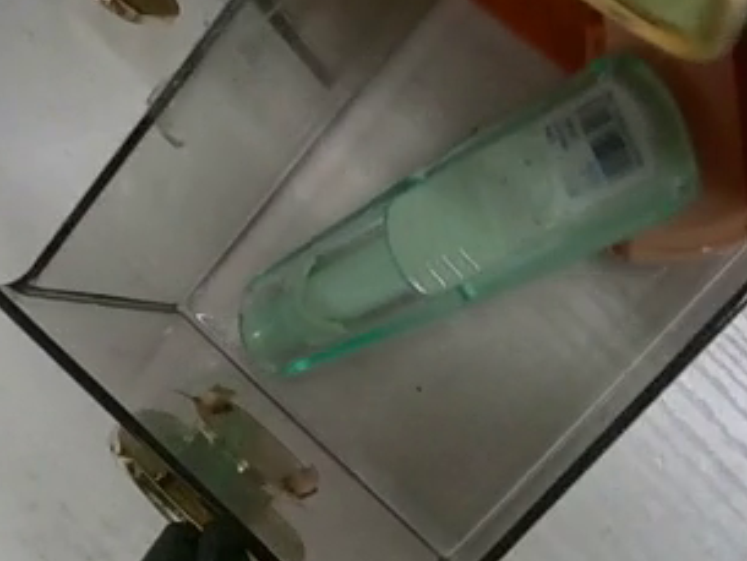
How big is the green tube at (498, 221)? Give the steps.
Physical span ~ 8.7 cm
Opposite edges: (259, 368), (677, 112)
Span in the image = sqrt((677 - 259)**2 + (368 - 112)**2) = 490 px
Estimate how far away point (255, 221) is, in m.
0.199
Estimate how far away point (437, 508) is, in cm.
19.1
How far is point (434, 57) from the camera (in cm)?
18.7
